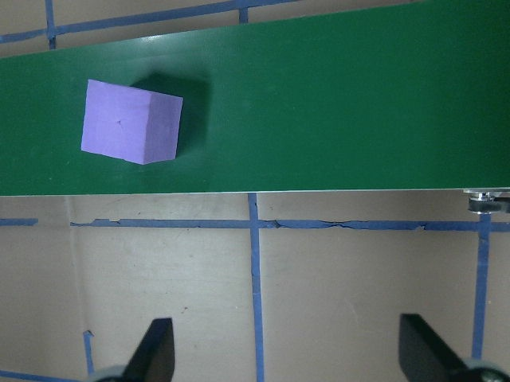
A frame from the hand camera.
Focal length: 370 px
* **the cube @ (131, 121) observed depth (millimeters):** 306
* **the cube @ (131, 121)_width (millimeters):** 80
